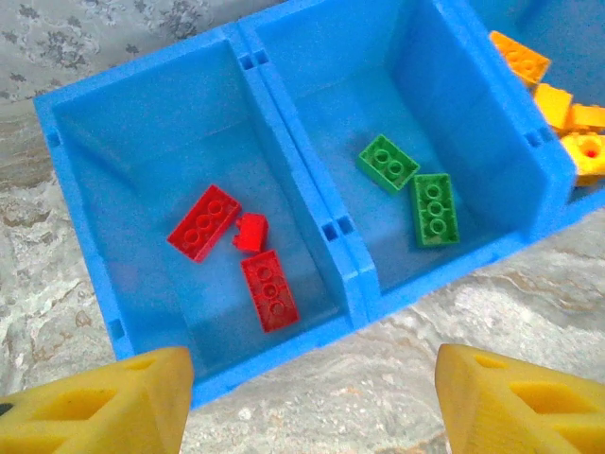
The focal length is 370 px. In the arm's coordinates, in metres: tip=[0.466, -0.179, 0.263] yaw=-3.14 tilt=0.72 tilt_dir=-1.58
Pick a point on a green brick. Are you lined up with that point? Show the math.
Green brick: pixel (389, 167)
Spot straight below the gripper: (310, 344)
Offset right in the image ≈ 0.074 m
Offset up in the image ≈ 0.156 m
Image right, in the arm's axes = (cos(yaw), sin(yaw)) = (cos(-3.14), sin(-3.14)) = (-1.000, -0.002)
Image up, in the arm's axes = (-sin(yaw), cos(yaw)) = (0.002, -1.000)
Move = offset right * image right + offset up * image up = 0.074 * (-1.000, -0.002) + 0.156 * (0.002, -1.000) = (-0.074, -0.156) m
Goal = tip + move = (0.466, -0.179) + (-0.074, -0.156) = (0.392, -0.335) m
Distance to move = sqrt((-0.074)^2 + (-0.156)^2) = 0.173 m
Lined up (within 0.02 m)? 0.173 >= 0.02, so no
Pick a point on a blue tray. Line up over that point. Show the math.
Blue tray: pixel (261, 108)
Spot straight below the gripper: (310, 344)
Offset right in the image ≈ -0.034 m
Offset up in the image ≈ 0.156 m
Image right, in the arm's axes = (cos(yaw), sin(yaw)) = (cos(-3.14), sin(-3.14)) = (-1.000, -0.002)
Image up, in the arm's axes = (-sin(yaw), cos(yaw)) = (0.002, -1.000)
Move = offset right * image right + offset up * image up = -0.034 * (-1.000, -0.002) + 0.156 * (0.002, -1.000) = (0.034, -0.156) m
Goal = tip + move = (0.466, -0.179) + (0.034, -0.156) = (0.500, -0.335) m
Distance to move = sqrt(0.034^2 + (-0.156)^2) = 0.160 m
Lined up before moving (within 0.02 m)? 0.160 >= 0.02, so no
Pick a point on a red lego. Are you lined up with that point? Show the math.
Red lego: pixel (211, 217)
Spot straight below the gripper: (310, 344)
Offset right in the image ≈ -0.087 m
Offset up in the image ≈ 0.106 m
Image right, in the arm's axes = (cos(yaw), sin(yaw)) = (cos(-3.14), sin(-3.14)) = (-1.000, -0.002)
Image up, in the arm's axes = (-sin(yaw), cos(yaw)) = (0.002, -1.000)
Move = offset right * image right + offset up * image up = -0.087 * (-1.000, -0.002) + 0.106 * (0.002, -1.000) = (0.087, -0.106) m
Goal = tip + move = (0.466, -0.179) + (0.087, -0.106) = (0.553, -0.285) m
Distance to move = sqrt(0.087^2 + (-0.106)^2) = 0.137 m
Lined up (within 0.02 m)? 0.137 >= 0.02, so no
